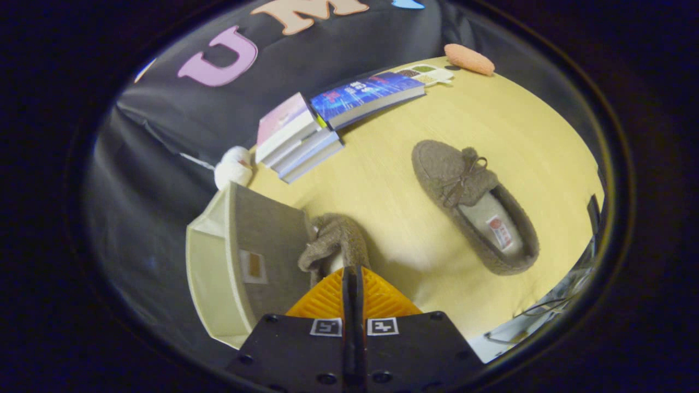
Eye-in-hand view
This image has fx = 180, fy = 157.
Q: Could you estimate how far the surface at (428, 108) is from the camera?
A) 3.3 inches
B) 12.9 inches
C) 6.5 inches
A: B
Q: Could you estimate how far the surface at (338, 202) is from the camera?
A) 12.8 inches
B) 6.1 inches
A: A
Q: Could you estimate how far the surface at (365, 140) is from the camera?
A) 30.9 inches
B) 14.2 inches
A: B
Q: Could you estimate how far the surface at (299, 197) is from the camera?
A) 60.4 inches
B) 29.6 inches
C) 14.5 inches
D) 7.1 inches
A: C
